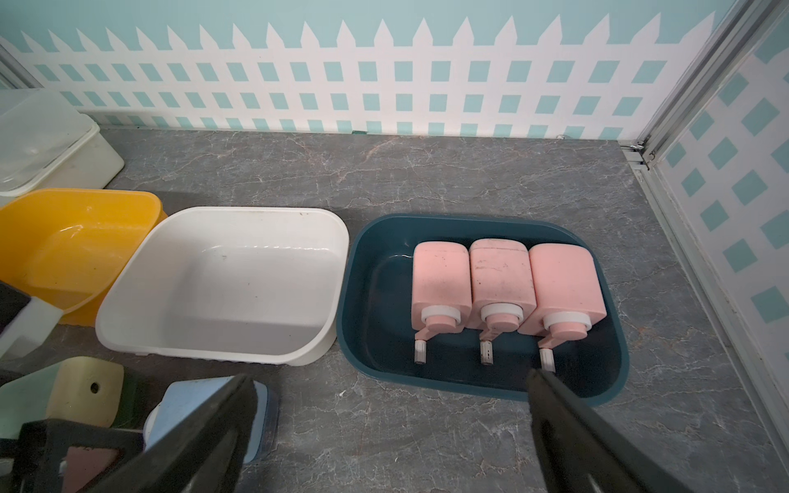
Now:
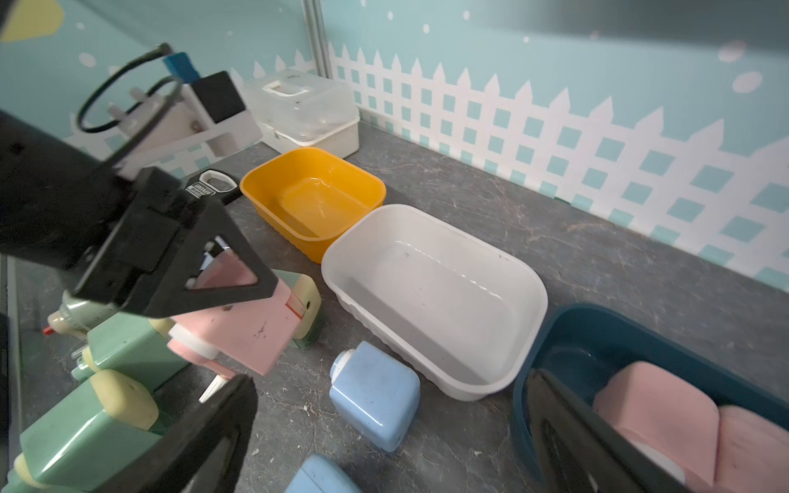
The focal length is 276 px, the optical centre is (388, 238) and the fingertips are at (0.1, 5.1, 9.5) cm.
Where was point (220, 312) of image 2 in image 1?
out of view
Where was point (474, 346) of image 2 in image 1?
[316, 304]
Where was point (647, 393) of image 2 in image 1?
[424, 267]
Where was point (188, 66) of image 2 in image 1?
out of view
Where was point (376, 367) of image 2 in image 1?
[191, 401]
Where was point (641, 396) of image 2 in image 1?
[420, 271]
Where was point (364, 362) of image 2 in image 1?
[176, 405]
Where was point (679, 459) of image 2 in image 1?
[450, 302]
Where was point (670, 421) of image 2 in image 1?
[440, 279]
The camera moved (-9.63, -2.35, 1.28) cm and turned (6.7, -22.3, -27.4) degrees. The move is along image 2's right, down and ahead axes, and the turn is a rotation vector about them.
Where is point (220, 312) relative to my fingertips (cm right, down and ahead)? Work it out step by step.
Same point in image 1: out of view, so can't triangulate
Estimated depth ≈ 19.4 cm
Right of the camera ≈ -11.8 cm
Down from the camera ≈ 4.8 cm
Offset = (right, down, depth) − fingertips = (-11.8, 4.8, 19.4) − (0.1, 5.1, 9.5) = (-11.9, -0.3, 9.9) cm
Would closing now pinch that exact spot? no
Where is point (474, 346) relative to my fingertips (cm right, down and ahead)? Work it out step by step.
Same point in image 1: (316, 304)
Lens distortion: small
Without the rotation = (316, 304) rotated by (-6.7, 22.3, 27.4) degrees = (391, 319)
Disparity in x = 391 − 474 = -83 px
Pixels from centre = 391 − 388 = 3 px
Depth = (focal length × move right − pixels from centre × move ahead) ÷ disparity = (276 × (-9.63) − 3 × 1.28) ÷ (-83) = (-2657.88 − 3.84) ÷ (-83) = -2661.72 ÷ (-83) = 32.1 cm
Right of the camera ≈ 10.0 cm
Down from the camera ≈ 11.7 cm
Offset = (right, down, depth) − fingertips = (10.0, 11.7, 32.1) − (0.1, 5.1, 9.5) = (9.9, 6.6, 22.6) cm
Would closing now pinch that exact spot? no
